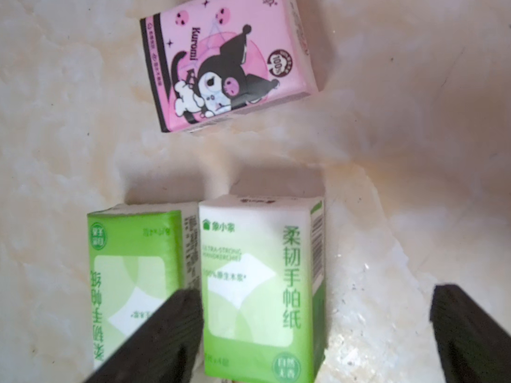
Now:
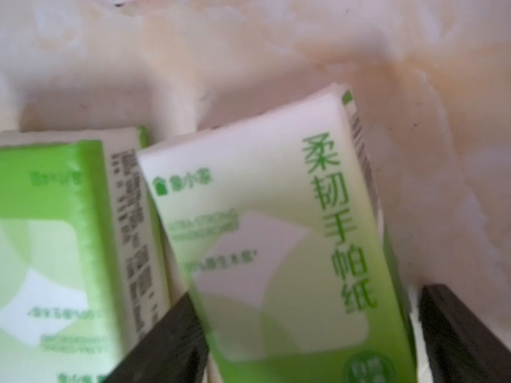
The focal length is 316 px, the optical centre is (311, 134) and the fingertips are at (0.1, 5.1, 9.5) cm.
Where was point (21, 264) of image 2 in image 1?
[131, 284]
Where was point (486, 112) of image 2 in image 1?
[400, 191]
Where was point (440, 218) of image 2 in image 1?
[379, 258]
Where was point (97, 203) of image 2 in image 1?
[176, 247]
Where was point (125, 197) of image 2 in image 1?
[189, 244]
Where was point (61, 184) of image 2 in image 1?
[159, 235]
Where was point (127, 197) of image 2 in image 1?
[190, 244]
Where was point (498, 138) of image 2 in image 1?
[409, 207]
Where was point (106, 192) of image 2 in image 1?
[181, 241]
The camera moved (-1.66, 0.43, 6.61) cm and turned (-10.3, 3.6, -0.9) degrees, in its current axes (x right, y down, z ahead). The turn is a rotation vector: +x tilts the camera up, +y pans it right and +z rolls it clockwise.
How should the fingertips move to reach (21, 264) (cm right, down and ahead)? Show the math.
Same point in image 1: (131, 284)
Lens distortion: small
Corrected for the turn = (131, 284) rotated by (10.3, -3.6, 0.9) degrees = (115, 221)
Shift in x = 115 − 21 = 94 px
Pixels from centre = 115 − 311 = -196 px
Depth = (focal length × move right − pixels from centre × move ahead) ÷ shift = (316 × (-1.66) − (-196) × 6.61) ÷ 94 = (-524.56 − (-1295.56)) ÷ 94 = 771 ÷ 94 = 8.2 cm
Right of the camera ≈ -7.6 cm
Down from the camera ≈ 3.2 cm
From the fingertips = (right, down, depth) − fingertips = (-7.6, 3.2, 8.2) − (0.1, 5.1, 9.5) = (-7.7, -1.9, -1.3) cm
Between the fingers? no
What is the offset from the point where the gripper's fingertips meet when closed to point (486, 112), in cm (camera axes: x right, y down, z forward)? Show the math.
Same point in image 1: (400, 191)
Lens distortion: small
Corrected for the turn = (400, 191) rotated by (10.3, -3.6, 0.9) degrees = (377, 134)
Shift in x = 377 − 486 = -109 px
Pixels from centre = 377 − 311 = 66 px
Depth = (focal length × move right − pixels from centre × move ahead) ÷ shift = (316 × (-1.66) − 66 × 6.61) ÷ (-109) = (-524.56 − 436.26) ÷ (-109) = -960.82 ÷ (-109) = 8.8 cm
Right of the camera = (x − centre x) × depth ÷ focal length = (486 − 311) × 8.8 ÷ 316 = 4.9 cm
Down from the camera = (y − centre y) × depth ÷ focal length = (112 − 134) × 8.8 ÷ 316 = -0.6 cm
From the fingertips = (right, down, depth) − fingertips = (4.9, -0.6, 8.8) − (0.1, 5.1, 9.5) = (4.8, -5.7, -0.7) cm
Between the fingers? no
